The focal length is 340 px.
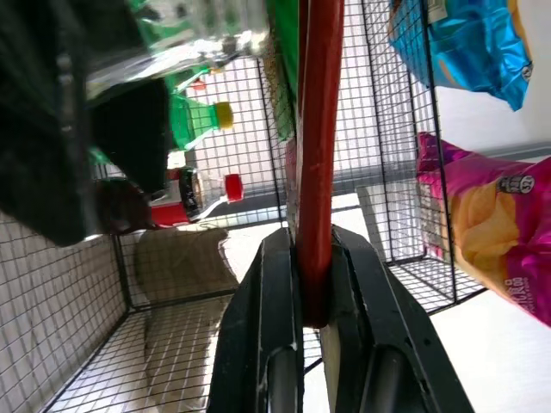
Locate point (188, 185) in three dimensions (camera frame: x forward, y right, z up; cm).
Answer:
(33.6, -8.3, 2.0)

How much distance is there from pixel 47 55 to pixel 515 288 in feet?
1.048

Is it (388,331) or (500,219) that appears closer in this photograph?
(388,331)

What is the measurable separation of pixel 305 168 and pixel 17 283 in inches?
9.48

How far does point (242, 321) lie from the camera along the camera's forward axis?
62 millimetres

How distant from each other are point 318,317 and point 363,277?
1.3 cm

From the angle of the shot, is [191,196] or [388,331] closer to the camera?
[388,331]

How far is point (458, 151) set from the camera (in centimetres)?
35.7

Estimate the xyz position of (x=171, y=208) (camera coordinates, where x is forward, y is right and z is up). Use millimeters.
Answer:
(324, -97, -3)

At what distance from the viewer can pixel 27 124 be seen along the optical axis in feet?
0.148

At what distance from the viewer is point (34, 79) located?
0.044m

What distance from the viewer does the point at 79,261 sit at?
302 mm

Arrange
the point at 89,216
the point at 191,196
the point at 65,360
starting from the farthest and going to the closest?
the point at 191,196 → the point at 65,360 → the point at 89,216

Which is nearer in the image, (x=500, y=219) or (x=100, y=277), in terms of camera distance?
(x=500, y=219)

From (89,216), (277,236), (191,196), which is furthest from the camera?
(191,196)

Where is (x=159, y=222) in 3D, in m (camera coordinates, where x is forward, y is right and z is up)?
(0.324, -0.108, -0.017)

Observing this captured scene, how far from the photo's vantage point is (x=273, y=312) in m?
0.062

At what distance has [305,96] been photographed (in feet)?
0.214

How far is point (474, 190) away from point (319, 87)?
0.279 metres

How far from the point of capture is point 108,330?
331mm

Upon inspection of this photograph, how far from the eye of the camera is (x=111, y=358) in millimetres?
321

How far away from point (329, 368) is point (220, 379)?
26mm

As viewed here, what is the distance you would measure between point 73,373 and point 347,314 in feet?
0.931
